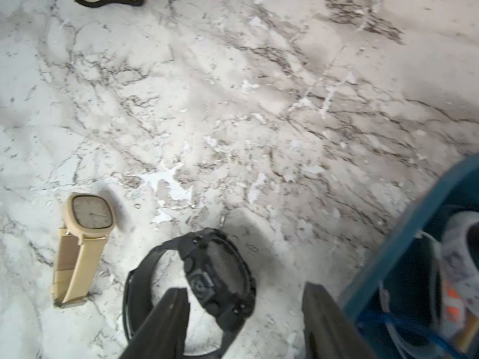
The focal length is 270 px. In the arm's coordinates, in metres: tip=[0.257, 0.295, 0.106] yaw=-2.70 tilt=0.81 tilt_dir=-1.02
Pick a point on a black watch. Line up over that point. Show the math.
Black watch: at (220, 279)
Spot straight below the gripper: (252, 281)
Offset right in the image ≈ -0.015 m
Offset up in the image ≈ 0.003 m
Image right, in the arm's axes = (cos(yaw), sin(yaw)) = (cos(-2.70), sin(-2.70)) = (-0.904, -0.427)
Image up, in the arm's axes = (-sin(yaw), cos(yaw)) = (0.427, -0.904)
Move = offset right · image right + offset up · image up = -0.015 · (-0.904, -0.427) + 0.003 · (0.427, -0.904) = (0.015, 0.004) m
New position = tip + move = (0.257, 0.295) + (0.015, 0.004) = (0.272, 0.299) m
Length of the move = √(0.015² + 0.004²) = 0.016 m
Lined up to begin with (within 0.02 m)? 0.016 < 0.02, so yes
